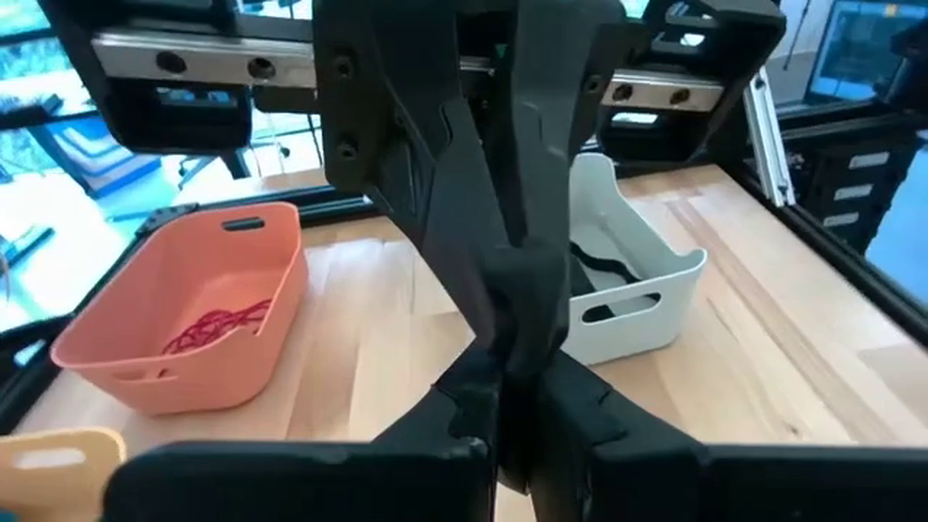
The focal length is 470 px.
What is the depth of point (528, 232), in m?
0.09
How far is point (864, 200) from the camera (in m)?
0.60
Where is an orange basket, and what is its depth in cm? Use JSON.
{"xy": [221, 261], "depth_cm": 50.1}
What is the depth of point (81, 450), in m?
0.28
